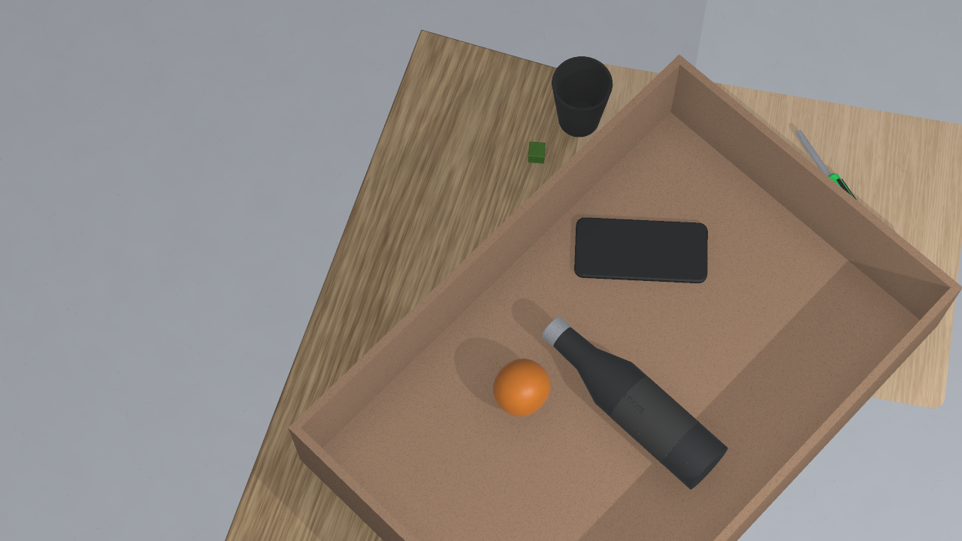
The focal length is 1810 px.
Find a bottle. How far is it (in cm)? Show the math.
Location: (640, 406)
Edges: (549, 324), (710, 469)
Span in pixels = sqrt((710 - 549)^2 + (469 - 324)^2) = 217 px
Physical span ≈ 23.6 cm
Distance from the camera = focal length * physical span / span in pixels = 1810 * 23.6 / 217 = 196.8 cm
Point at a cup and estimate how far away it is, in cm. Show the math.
Location: (581, 94)
Edges: (563, 131), (592, 58)
Span in pixels = sqrt((592 - 563)^2 + (131 - 58)^2) = 79 px
Physical span ≈ 9.2 cm
Distance from the camera = focal length * physical span / span in pixels = 1810 * 9.2 / 79 = 210.8 cm
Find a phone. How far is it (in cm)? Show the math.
Location: (641, 250)
Edges: (575, 247), (707, 253)
Span in pixels = sqrt((707 - 575)^2 + (253 - 247)^2) = 132 px
Physical span ≈ 15.0 cm
Distance from the camera = focal length * physical span / span in pixels = 1810 * 15.0 / 132 = 205.7 cm
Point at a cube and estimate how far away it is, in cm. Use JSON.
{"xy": [536, 152], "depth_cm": 208.3}
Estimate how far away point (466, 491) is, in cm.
195.2
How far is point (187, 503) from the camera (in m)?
2.721
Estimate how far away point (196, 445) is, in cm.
275.5
